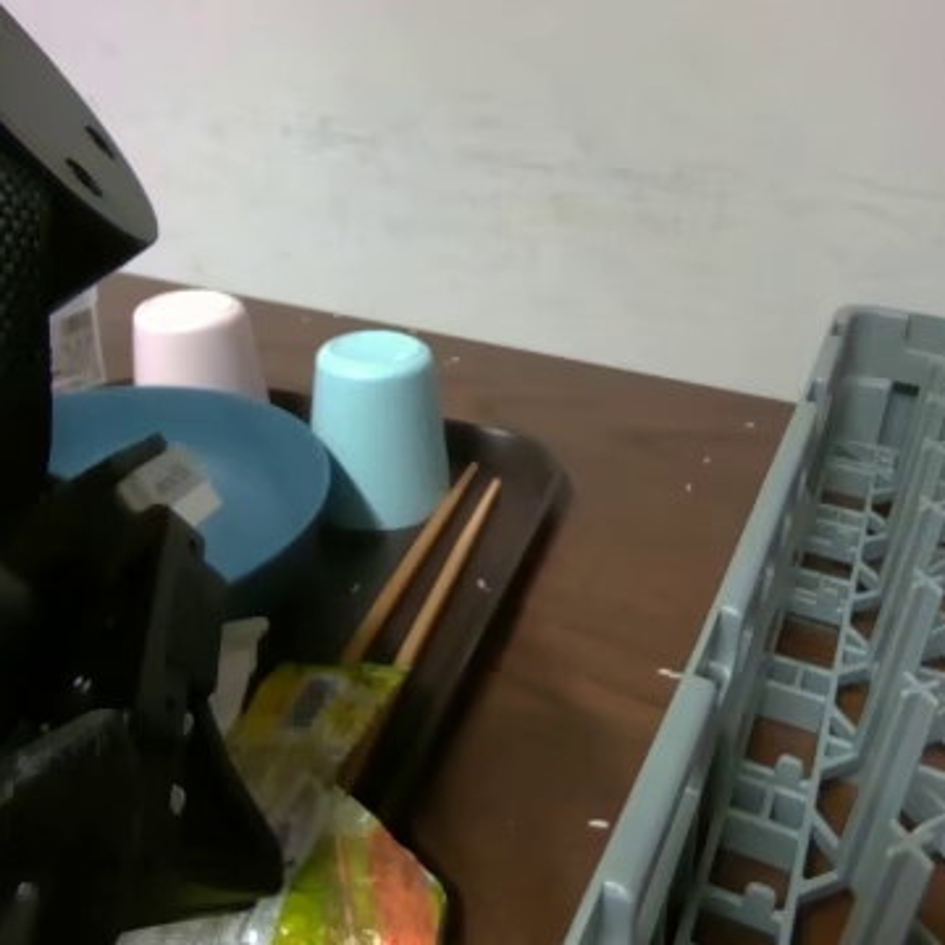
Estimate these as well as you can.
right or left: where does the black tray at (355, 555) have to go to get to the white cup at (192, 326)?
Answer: left
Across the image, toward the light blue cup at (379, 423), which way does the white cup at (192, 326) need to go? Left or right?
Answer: right
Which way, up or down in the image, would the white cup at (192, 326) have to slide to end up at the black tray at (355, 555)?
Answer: down
